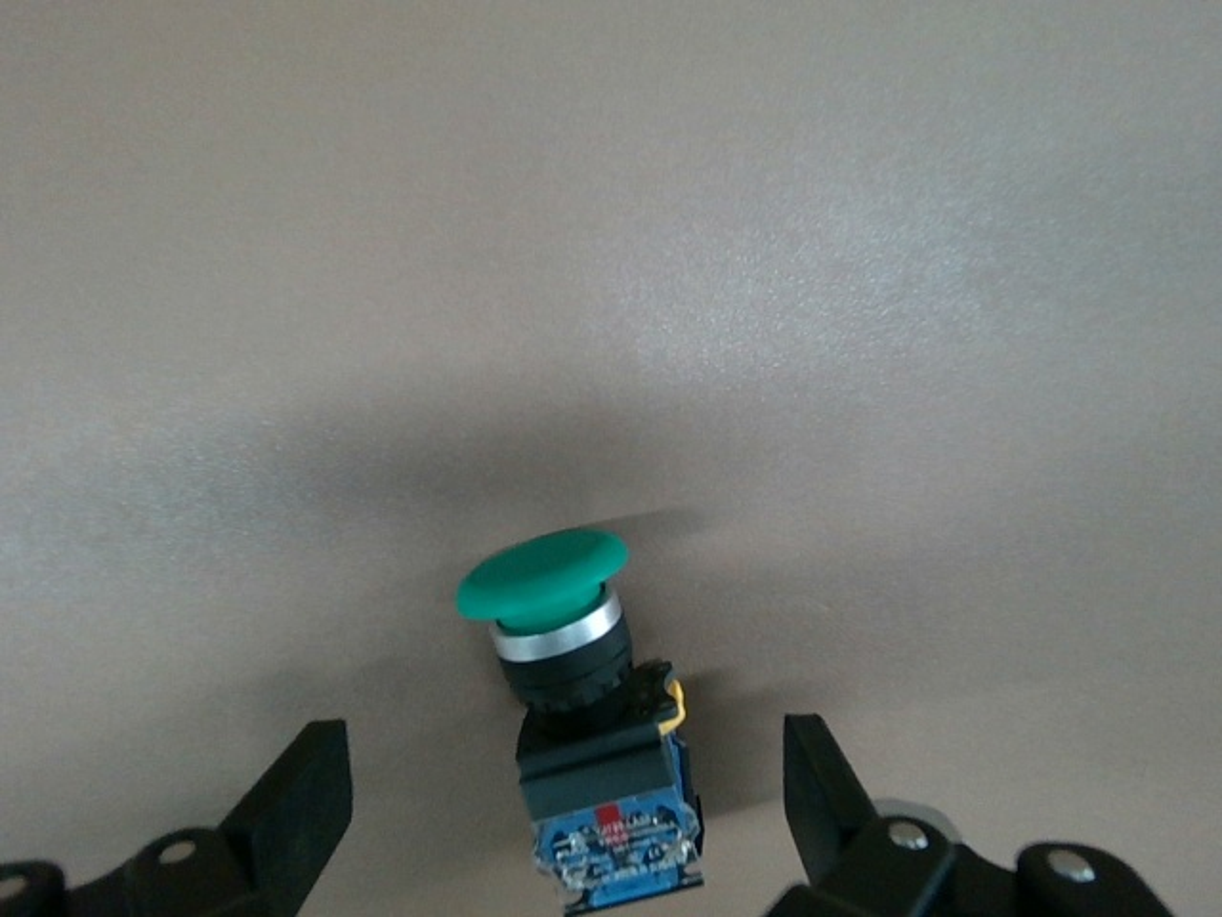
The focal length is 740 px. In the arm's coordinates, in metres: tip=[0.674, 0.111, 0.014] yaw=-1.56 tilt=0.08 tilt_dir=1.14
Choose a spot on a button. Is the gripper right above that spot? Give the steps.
Button: at (583, 747)
Spot straight below the gripper: (567, 728)
Error right in the picture ≈ 0.004 m
Error up in the picture ≈ -0.004 m
Picture right, in the arm's axes = (cos(yaw), sin(yaw)) = (cos(-1.56), sin(-1.56)) = (0.011, -1.000)
Picture up, in the arm's axes = (-sin(yaw), cos(yaw)) = (1.000, 0.011)
Move = error right × picture right + error up × picture up = 0.004 × (0.011, -1.000) + (-0.004) × (1.000, 0.011) = (-0.004, -0.004) m
Goal = tip + move = (0.674, 0.111) + (-0.004, -0.004) = (0.670, 0.107) m
Length of the move = √((-0.004)² + (-0.004)²) = 0.006 m
Lined up (within 0.02 m)? 0.006 < 0.02, so yes
